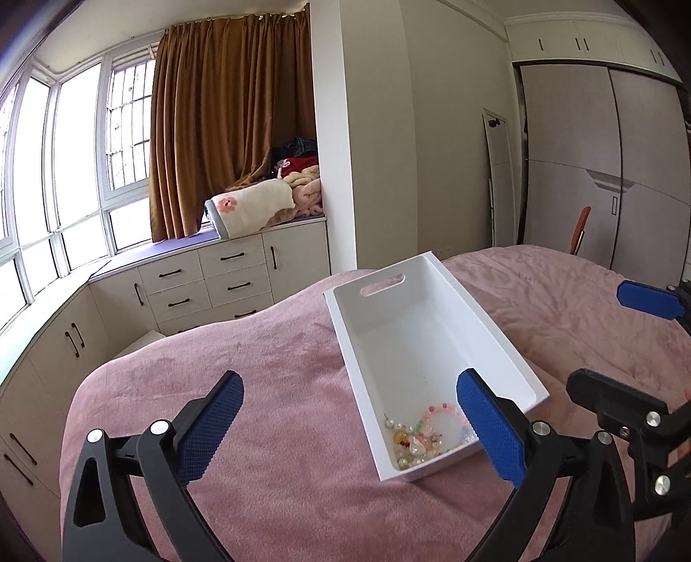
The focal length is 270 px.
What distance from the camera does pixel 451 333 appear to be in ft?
1.288

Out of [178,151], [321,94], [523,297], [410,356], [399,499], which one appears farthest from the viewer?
[178,151]

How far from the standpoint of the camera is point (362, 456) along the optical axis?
0.908 feet

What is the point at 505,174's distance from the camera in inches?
65.02

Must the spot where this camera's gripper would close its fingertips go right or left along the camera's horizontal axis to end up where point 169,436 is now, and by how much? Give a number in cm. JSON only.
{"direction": "left", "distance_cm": 5.5}

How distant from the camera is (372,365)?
40.1cm

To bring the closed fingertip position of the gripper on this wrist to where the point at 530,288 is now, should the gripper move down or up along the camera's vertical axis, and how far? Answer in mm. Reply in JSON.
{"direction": "up", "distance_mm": 64}

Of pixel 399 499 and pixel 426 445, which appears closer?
pixel 399 499

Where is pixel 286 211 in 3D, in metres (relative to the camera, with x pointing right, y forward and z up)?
(-0.322, 1.304, 0.450)

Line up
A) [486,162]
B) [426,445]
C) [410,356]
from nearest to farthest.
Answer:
[426,445] < [410,356] < [486,162]

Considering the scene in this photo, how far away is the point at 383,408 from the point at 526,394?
0.192 meters

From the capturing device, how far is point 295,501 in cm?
22.5

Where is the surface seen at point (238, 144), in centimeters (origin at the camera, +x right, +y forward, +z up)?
(-71.8, 142.4, 100.8)

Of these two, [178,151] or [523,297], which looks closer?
[523,297]

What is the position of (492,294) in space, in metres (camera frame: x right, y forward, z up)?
(0.377, 0.622, 0.011)

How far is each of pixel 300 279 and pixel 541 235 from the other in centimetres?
202.0

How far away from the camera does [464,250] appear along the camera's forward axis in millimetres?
1761

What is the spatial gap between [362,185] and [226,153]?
100.8cm

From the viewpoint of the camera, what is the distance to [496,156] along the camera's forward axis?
155.0 cm

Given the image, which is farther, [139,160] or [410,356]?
[139,160]

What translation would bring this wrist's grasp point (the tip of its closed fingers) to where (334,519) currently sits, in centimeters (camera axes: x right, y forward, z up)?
(-1.4, 7.5, -19.6)

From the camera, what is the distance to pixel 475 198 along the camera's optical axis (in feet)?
5.325

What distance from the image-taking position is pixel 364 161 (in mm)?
1058

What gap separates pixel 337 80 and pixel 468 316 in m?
1.176

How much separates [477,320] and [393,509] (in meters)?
0.239

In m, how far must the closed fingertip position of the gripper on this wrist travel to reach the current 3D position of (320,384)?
0.270

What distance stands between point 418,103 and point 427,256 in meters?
1.337
